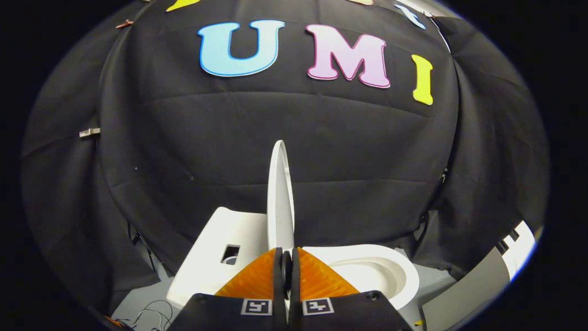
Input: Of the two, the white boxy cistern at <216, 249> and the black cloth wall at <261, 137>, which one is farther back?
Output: The black cloth wall
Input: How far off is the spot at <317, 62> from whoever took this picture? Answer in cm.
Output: Approximately 57.8 centimetres
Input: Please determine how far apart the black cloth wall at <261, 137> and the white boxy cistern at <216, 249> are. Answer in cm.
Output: Approximately 44.5 centimetres
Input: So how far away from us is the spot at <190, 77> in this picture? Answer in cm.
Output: Approximately 50.8 centimetres
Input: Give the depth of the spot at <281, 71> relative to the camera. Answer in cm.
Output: Approximately 57.2 centimetres
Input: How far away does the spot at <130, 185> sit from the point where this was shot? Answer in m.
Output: Approximately 0.562 metres
